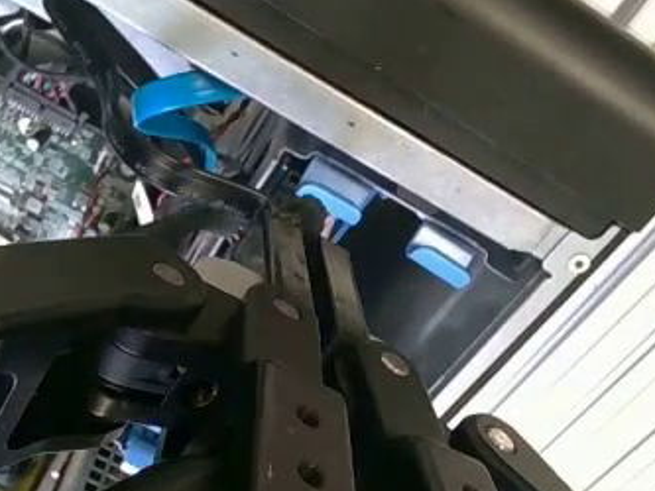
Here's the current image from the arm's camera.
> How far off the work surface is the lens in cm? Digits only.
31.4
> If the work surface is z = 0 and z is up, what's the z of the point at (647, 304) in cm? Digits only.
0.0
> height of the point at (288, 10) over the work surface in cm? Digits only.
15.7
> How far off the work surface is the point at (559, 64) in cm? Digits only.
15.5
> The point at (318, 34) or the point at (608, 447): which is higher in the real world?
point at (318, 34)
